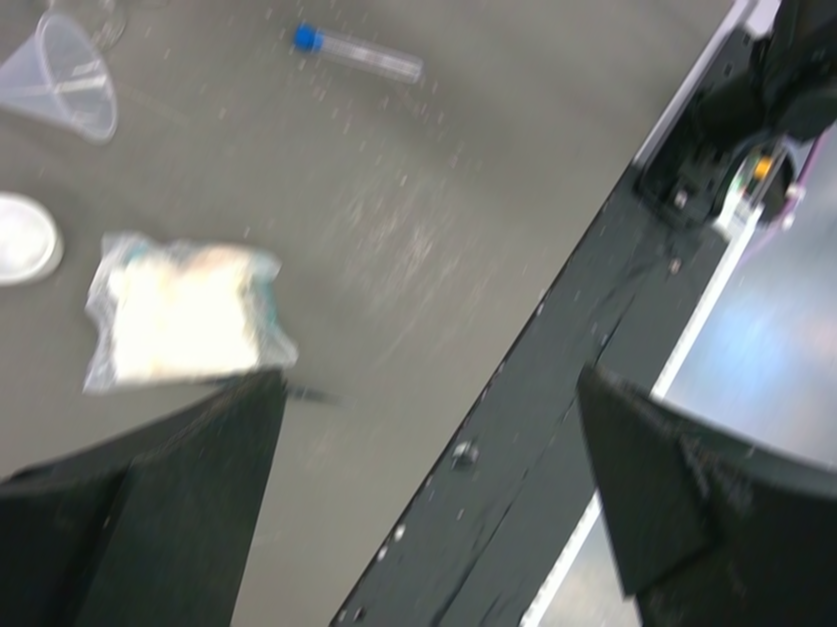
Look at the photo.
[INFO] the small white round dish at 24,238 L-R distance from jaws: 21.1 cm to the left
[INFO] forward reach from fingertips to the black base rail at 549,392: 11.7 cm
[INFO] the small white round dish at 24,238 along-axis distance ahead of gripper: 11.6 cm
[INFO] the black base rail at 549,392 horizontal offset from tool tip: 8.9 cm to the right
